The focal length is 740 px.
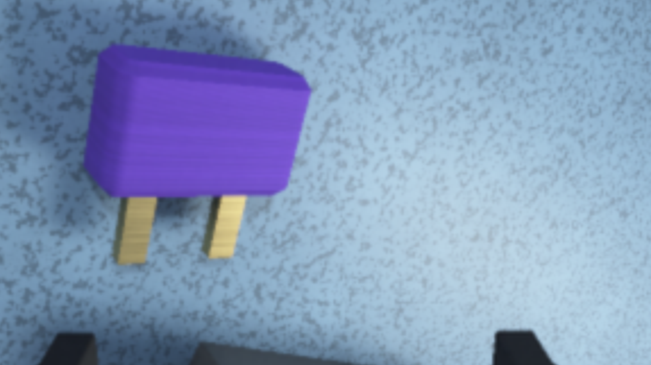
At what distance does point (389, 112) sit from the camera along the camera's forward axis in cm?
19.7

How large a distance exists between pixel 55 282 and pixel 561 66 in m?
0.158

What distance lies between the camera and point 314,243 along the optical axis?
202mm

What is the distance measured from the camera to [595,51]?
23.5 centimetres

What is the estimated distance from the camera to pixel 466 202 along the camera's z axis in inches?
9.12

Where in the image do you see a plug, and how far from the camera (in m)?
(189, 137), 0.147 m

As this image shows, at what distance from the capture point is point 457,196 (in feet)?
0.747

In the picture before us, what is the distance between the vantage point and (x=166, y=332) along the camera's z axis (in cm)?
18.6

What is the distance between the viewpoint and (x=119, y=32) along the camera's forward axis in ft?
0.483

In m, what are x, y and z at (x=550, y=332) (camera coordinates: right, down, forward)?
(0.089, 0.060, 0.296)

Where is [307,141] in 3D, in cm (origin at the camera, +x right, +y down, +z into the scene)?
(-0.5, -1.0, 18.6)

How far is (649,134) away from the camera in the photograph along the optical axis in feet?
0.899
